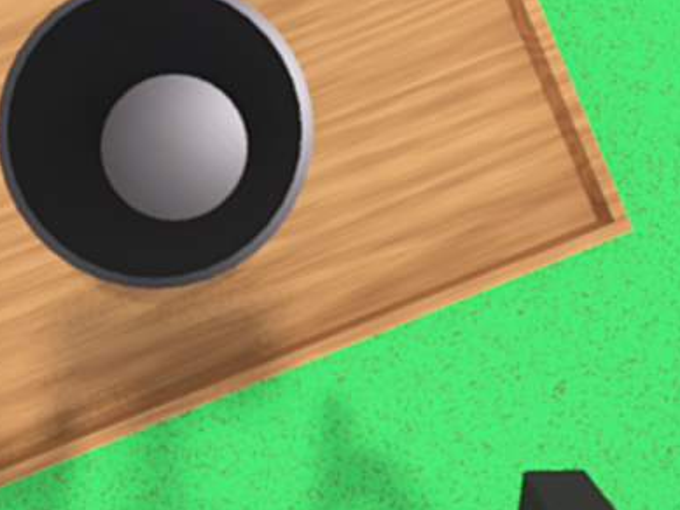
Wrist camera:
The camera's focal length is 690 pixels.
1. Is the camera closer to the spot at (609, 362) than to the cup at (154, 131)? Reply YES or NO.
NO
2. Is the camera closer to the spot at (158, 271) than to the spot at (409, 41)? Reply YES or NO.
YES
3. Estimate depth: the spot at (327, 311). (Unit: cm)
27.9 centimeters from the camera.
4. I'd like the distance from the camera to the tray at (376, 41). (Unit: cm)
27.3 centimeters or so.
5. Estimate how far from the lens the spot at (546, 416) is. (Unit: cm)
The depth is 30.1 centimeters.
